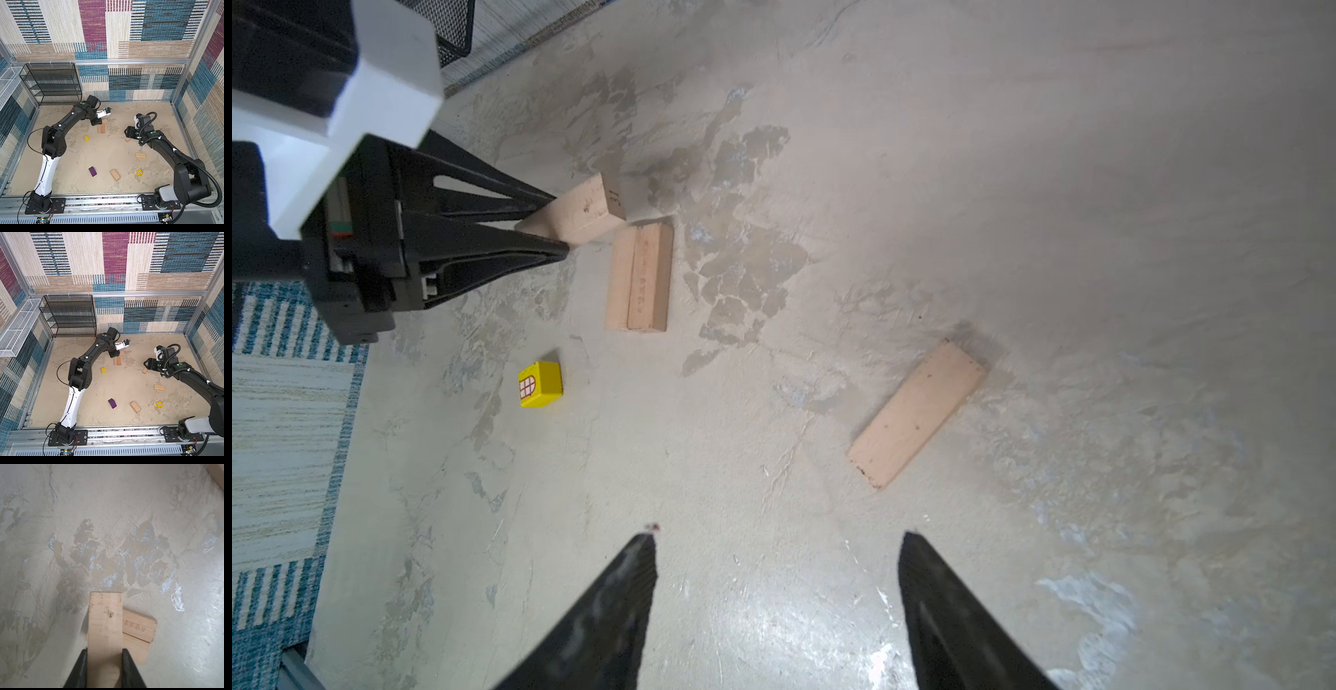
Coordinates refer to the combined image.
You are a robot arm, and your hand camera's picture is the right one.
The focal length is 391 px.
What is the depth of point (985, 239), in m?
0.198
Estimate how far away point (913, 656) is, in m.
0.085
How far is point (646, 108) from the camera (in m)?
0.336
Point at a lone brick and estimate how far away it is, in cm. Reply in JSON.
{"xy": [916, 411], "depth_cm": 18.7}
